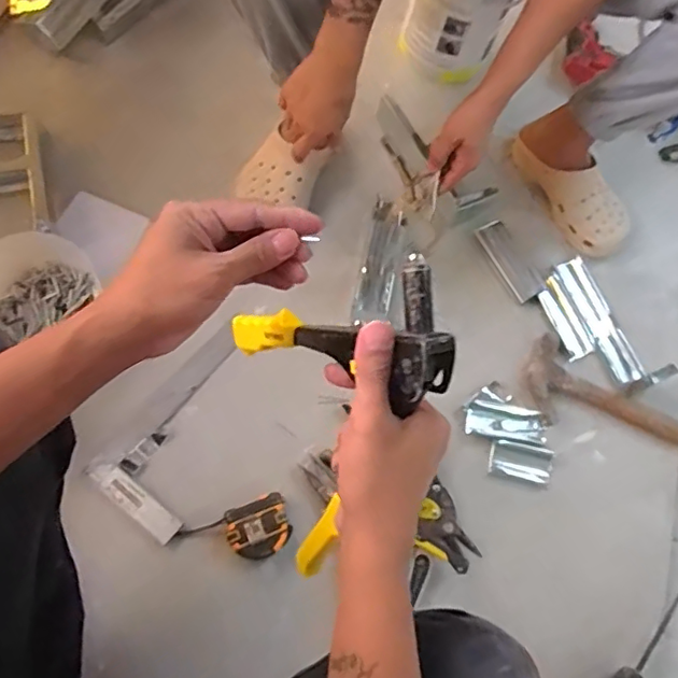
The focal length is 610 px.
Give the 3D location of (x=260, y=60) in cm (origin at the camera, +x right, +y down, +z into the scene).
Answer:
(-13.3, -47.3, 102.9)

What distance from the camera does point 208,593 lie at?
0.727 meters

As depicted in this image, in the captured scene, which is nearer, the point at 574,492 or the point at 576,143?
the point at 574,492

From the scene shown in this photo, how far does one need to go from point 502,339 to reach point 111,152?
69.6cm

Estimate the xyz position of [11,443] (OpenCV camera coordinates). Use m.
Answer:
(-0.201, 0.064, 0.372)

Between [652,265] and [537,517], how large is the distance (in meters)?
0.447

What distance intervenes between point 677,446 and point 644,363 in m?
0.128

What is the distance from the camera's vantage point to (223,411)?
824 mm

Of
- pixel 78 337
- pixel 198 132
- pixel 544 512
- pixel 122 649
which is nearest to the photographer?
pixel 78 337

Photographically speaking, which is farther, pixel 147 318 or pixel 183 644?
pixel 183 644

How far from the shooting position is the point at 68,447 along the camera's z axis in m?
0.481

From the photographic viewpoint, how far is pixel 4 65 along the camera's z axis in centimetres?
93.5

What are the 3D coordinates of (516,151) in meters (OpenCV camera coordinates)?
(0.303, -0.322, 1.036)

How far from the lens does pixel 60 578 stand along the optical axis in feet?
1.967

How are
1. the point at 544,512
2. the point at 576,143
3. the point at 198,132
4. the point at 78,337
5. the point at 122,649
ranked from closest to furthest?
1. the point at 78,337
2. the point at 122,649
3. the point at 544,512
4. the point at 576,143
5. the point at 198,132

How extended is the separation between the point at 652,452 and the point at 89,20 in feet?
3.517

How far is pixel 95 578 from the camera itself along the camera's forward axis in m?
0.716

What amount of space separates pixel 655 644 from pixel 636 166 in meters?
0.725

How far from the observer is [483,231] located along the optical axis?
3.158 ft

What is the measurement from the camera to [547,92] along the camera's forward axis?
1.087 metres

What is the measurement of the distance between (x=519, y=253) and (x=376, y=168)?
26.3 centimetres

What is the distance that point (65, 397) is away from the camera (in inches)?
14.81

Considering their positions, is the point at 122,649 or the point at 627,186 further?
the point at 627,186
